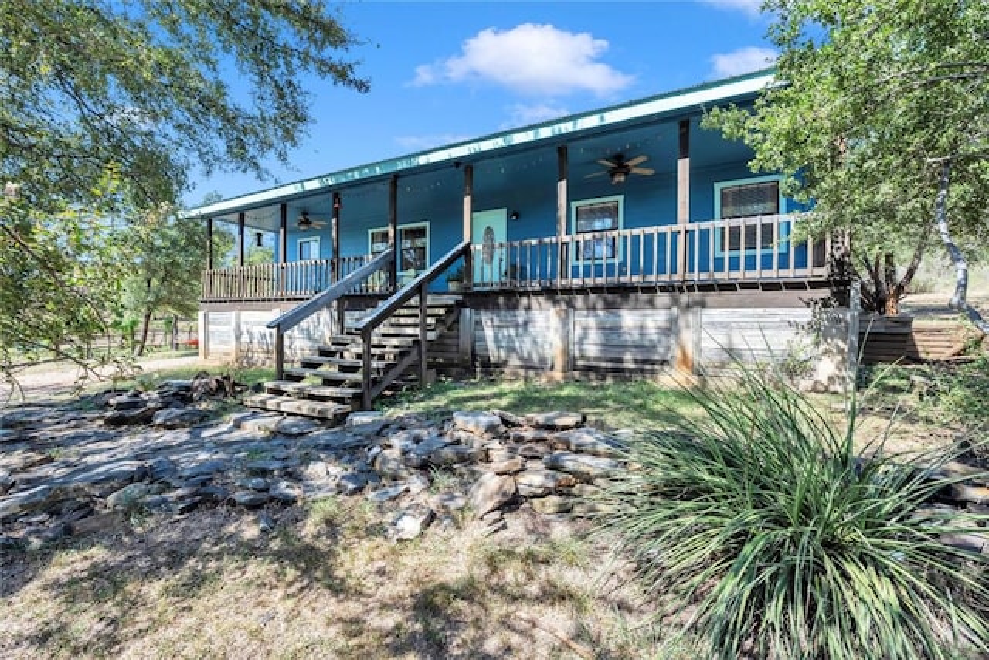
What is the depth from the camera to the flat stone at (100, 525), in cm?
315.5
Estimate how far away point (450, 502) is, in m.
3.234
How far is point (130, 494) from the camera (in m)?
3.434
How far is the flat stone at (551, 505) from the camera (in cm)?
310.4
